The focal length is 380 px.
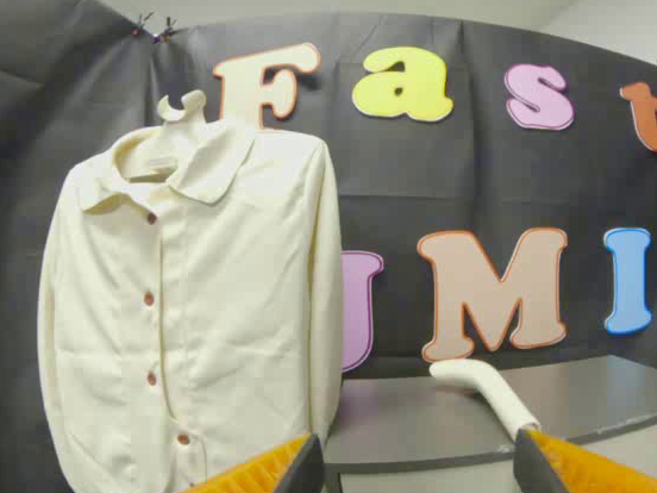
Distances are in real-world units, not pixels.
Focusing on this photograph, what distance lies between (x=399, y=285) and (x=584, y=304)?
1.430ft

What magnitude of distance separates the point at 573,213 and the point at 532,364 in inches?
16.28

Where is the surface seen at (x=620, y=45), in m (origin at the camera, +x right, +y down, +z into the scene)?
(1.077, -0.993, 0.996)

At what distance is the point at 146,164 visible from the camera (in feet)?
1.435

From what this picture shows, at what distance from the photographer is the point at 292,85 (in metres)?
0.849

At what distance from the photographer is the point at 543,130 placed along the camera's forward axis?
2.561 feet

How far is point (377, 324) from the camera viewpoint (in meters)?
0.772

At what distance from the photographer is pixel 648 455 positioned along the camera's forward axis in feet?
0.853

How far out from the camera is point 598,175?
748 millimetres

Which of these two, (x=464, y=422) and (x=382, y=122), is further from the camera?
(x=382, y=122)

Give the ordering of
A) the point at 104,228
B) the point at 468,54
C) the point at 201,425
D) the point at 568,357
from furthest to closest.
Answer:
the point at 468,54 → the point at 568,357 → the point at 104,228 → the point at 201,425

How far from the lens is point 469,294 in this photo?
0.753 meters

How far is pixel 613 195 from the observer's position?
28.99 inches

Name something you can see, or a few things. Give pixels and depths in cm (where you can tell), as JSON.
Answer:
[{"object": "cream long-sleeved button-front shirt", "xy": [191, 311], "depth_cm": 39.0}, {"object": "pale hanger", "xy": [185, 118]}]

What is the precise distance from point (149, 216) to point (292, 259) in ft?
0.605

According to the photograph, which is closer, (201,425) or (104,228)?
(201,425)

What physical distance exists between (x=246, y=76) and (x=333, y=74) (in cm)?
22.0

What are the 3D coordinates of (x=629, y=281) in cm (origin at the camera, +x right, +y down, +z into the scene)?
(70.6, 8.7, 70.6)
